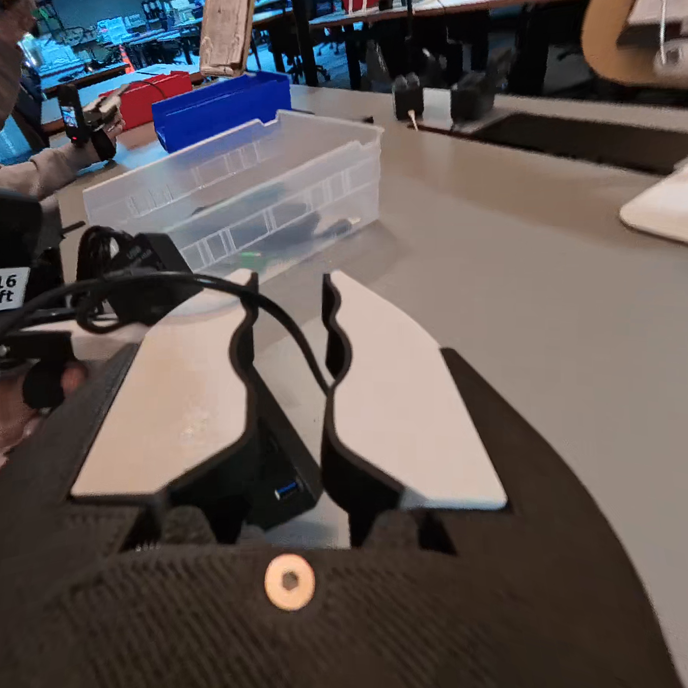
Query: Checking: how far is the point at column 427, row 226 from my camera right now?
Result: 0.442 meters from the camera.
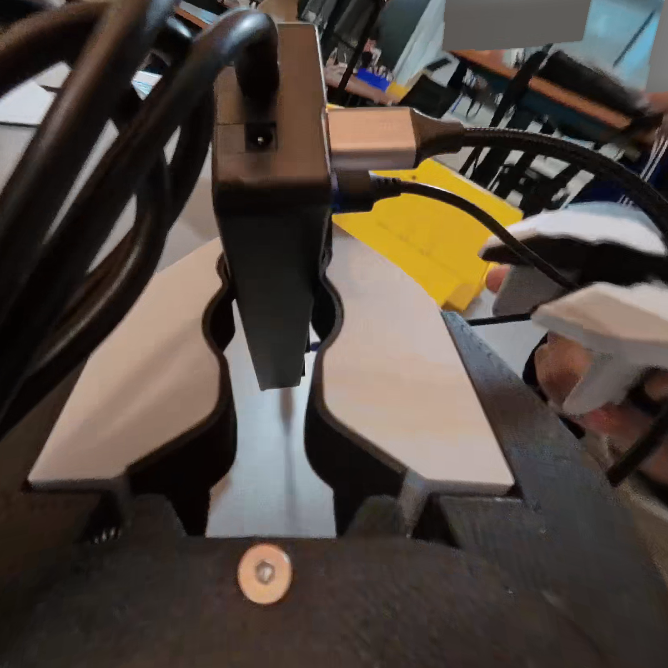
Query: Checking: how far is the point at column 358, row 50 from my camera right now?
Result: 1.373 meters from the camera.
